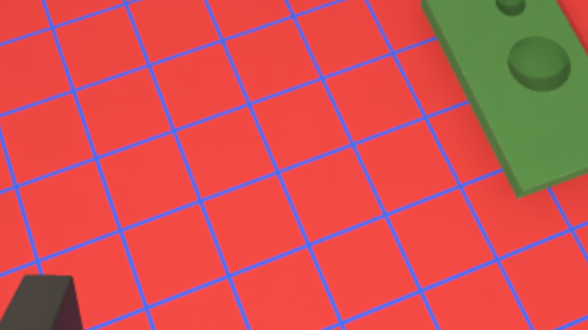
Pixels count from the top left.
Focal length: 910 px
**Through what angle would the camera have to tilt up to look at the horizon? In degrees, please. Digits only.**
68

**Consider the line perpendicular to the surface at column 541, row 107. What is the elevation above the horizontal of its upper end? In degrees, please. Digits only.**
90

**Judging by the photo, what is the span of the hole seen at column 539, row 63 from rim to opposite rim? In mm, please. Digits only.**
24

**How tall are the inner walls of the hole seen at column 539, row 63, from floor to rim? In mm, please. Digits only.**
6

